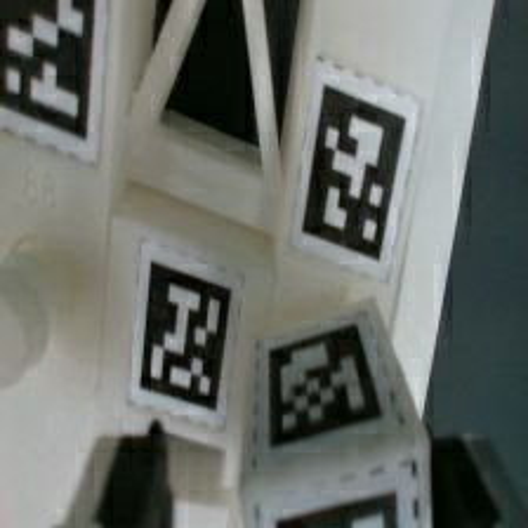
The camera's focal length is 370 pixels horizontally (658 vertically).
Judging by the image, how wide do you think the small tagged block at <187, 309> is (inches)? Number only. 1.0
